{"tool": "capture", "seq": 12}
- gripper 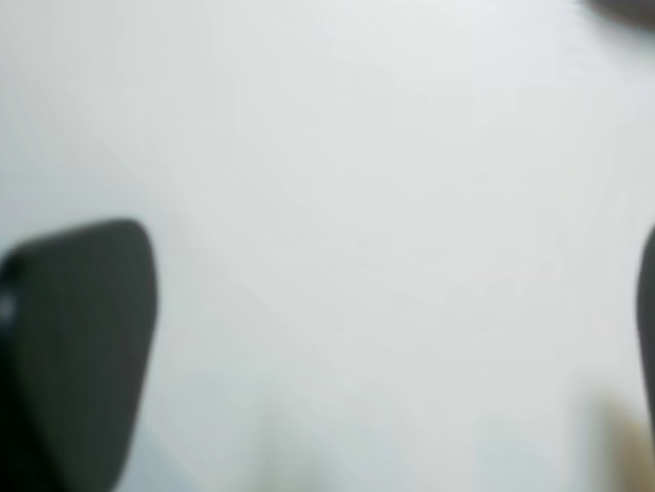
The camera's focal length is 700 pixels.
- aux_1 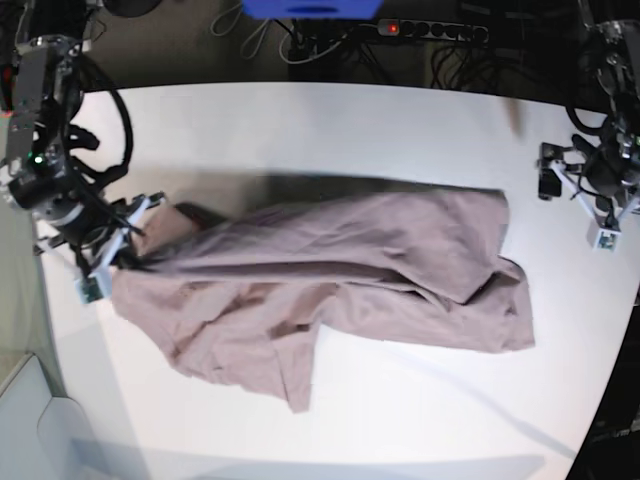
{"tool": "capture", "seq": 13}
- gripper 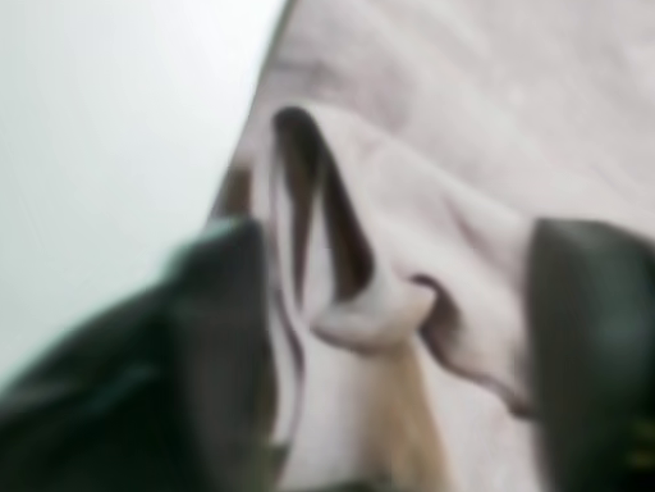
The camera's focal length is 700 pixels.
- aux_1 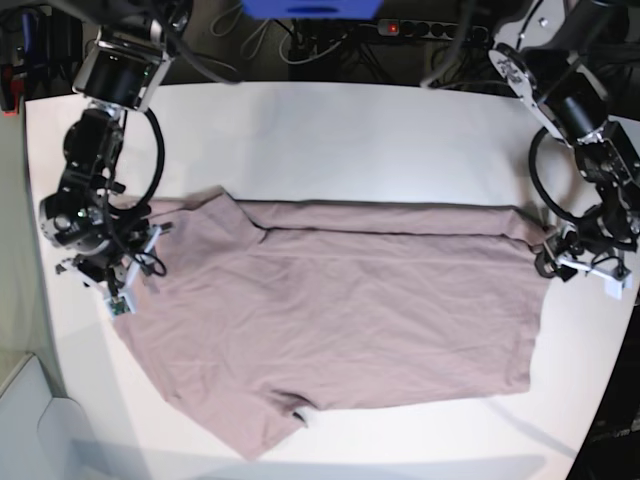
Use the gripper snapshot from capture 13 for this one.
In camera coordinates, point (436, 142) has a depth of 16.2 cm.
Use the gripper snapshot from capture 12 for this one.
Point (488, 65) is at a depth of 19.6 cm.
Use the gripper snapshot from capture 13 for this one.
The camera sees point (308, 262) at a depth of 15.1 cm.
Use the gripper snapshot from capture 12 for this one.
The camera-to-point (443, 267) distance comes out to 20.5 cm.
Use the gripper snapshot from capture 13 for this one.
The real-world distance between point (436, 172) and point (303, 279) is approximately 4.0 cm.
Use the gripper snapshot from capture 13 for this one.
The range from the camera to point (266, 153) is 15.4 cm.
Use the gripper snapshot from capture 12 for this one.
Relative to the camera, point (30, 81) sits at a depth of 24.0 cm.
